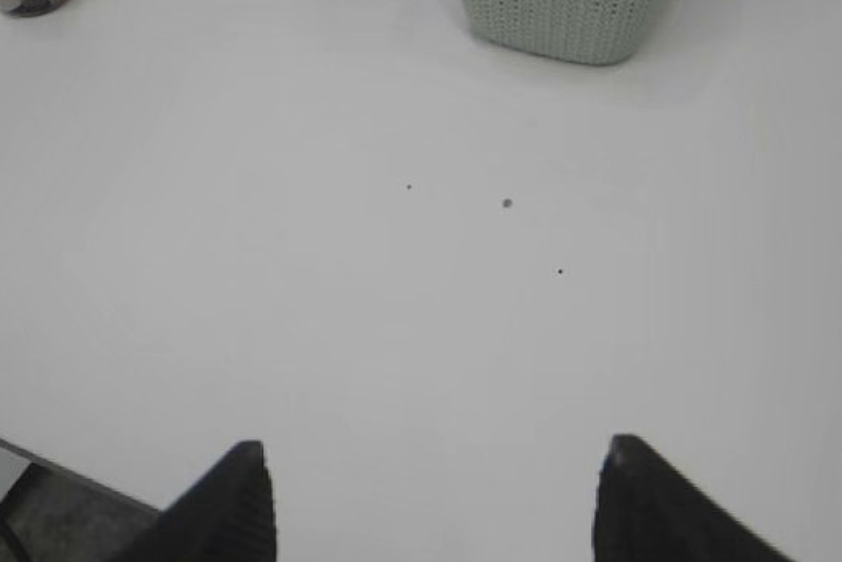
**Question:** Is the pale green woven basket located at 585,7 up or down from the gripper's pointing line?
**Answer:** Up.

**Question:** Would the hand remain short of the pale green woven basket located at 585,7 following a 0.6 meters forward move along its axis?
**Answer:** No.

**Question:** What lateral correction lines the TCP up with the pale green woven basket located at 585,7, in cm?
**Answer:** Right by 10.6 centimeters.

